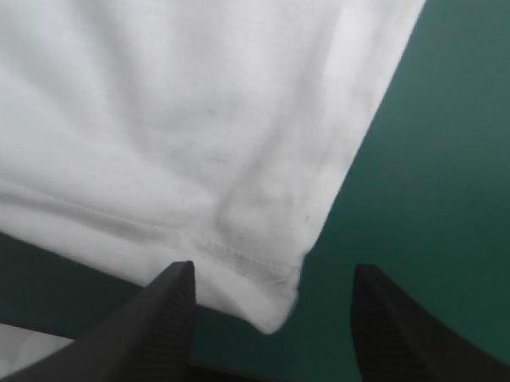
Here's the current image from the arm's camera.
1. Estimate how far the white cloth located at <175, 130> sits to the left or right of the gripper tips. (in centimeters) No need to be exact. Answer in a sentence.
The left/right displacement of the white cloth located at <175, 130> relative to the tool tip is 3 cm left.
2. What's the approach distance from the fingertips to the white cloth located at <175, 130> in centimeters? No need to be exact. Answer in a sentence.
For the fingertips to be even with the white cloth located at <175, 130>, the arm must advance 3 cm.
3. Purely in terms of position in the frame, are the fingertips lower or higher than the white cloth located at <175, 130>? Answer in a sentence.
The fingertips are lower in the frame.
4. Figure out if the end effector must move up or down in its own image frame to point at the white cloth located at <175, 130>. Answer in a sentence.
Per the wrist feed, pointing the jaws at the white cloth located at <175, 130> needs a move up.
